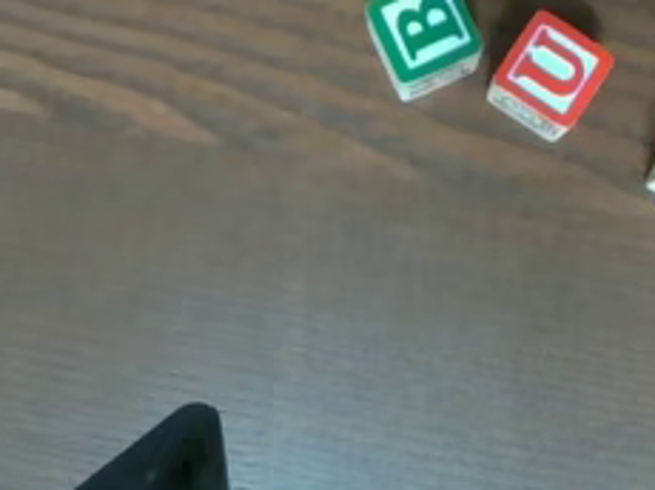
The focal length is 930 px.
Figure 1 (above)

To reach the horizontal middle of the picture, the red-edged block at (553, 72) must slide left.
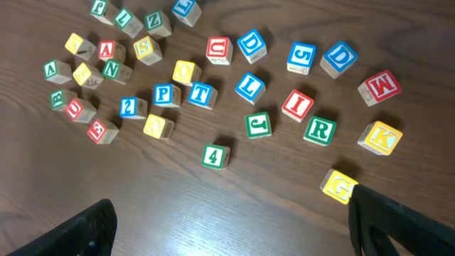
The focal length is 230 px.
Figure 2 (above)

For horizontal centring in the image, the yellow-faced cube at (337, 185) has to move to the left.
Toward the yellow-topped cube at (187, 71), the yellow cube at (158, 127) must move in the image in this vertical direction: up.
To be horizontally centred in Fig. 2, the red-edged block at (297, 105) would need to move left.
